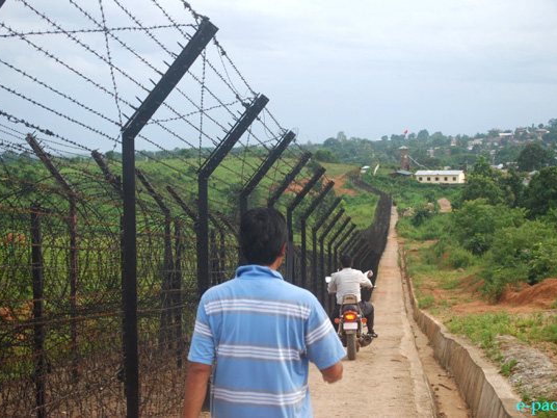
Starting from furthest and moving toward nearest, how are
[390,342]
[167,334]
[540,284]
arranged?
[540,284], [390,342], [167,334]

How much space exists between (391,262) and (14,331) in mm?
40484

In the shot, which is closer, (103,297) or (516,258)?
(103,297)

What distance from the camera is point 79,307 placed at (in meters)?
5.25

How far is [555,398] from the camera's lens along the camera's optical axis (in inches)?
226

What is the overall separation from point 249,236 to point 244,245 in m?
0.06

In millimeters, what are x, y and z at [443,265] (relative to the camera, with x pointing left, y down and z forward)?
(-7729, 2658, 34760)

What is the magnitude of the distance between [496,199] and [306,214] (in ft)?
146

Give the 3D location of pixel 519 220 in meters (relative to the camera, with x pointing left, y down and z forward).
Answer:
(-10.31, 0.51, 31.74)

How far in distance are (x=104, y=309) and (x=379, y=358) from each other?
6.06 m

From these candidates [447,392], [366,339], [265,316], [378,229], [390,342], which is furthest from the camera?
[378,229]

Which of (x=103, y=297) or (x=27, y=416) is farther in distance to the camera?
(x=103, y=297)

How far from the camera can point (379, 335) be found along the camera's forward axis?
48.2 feet

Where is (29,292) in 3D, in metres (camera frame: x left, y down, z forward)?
(1.79, 0.60, 5.33)

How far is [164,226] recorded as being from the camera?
6.94 metres

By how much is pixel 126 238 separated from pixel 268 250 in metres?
2.35

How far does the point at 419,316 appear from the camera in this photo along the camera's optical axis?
18.5 meters

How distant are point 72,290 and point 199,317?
270 centimetres

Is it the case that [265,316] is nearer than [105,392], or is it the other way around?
[265,316]

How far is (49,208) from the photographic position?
539 centimetres

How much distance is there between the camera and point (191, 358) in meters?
3.17

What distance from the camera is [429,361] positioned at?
38.6 ft

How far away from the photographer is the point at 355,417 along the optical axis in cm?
678
